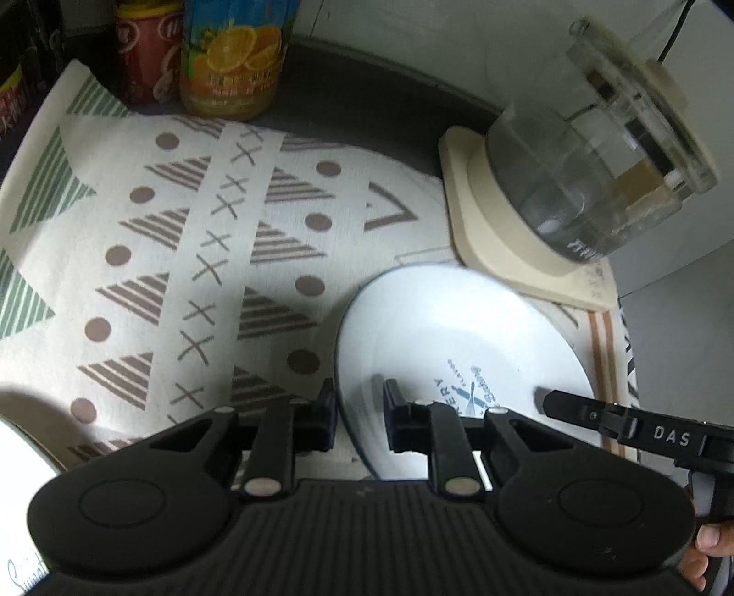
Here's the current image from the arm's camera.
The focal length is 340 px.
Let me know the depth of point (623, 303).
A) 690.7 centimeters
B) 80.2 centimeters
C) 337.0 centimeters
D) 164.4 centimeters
B)
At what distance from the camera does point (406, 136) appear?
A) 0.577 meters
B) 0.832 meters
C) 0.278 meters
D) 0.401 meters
C)
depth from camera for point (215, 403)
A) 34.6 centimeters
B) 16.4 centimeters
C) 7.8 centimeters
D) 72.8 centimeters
B)
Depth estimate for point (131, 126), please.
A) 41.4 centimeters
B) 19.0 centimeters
B)
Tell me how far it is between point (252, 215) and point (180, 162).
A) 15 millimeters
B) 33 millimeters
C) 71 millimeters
C)
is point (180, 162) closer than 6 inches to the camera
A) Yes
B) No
B)
